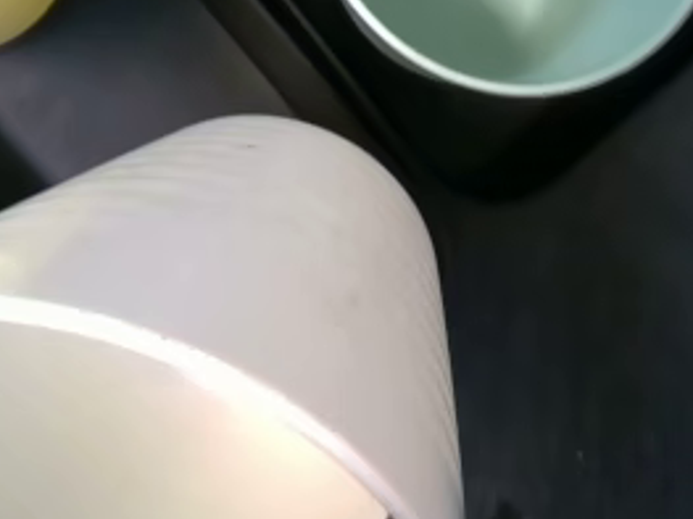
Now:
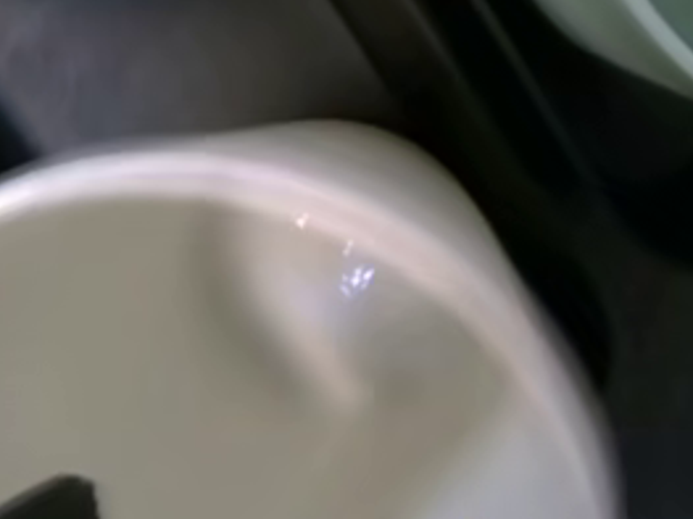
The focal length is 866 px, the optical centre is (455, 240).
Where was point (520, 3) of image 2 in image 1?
[375, 43]
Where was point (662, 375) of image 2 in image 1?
[508, 306]
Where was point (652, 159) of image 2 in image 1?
[481, 146]
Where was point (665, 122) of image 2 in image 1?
[488, 119]
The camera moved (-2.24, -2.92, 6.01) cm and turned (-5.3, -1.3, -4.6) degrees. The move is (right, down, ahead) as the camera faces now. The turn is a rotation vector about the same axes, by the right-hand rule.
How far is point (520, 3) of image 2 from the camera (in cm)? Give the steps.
Same point in image 1: (375, 43)
Lens distortion: small
Corrected for the turn = (375, 43) rotated by (5.3, 1.3, 4.6) degrees = (413, -48)
Shift in x = 413 - 520 = -107 px
Pixels from centre = 413 - 455 = -42 px
Depth = (focal length · move right - pixels from centre · move ahead) / shift = (866 · (-2.24) - (-42) · 6.01) / (-107) = (-1939.84 - (-252.42)) / (-107) = -1687.42 / (-107) = 15.8 cm
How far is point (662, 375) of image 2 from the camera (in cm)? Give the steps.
Same point in image 1: (508, 306)
Lens distortion: small
Corrected for the turn = (508, 306) rotated by (5.3, 1.3, 4.6) degrees = (525, 231)
Shift in y = 231 - 375 = -144 px
Pixels from centre = 231 - 240 = -9 px
Depth = (focal length · move down - pixels from centre · move ahead) / shift = (866 · (-2.92) - (-9) · 6.01) / (-144) = (-2528.72 - (-54.09)) / (-144) = -2474.63 / (-144) = 17.2 cm
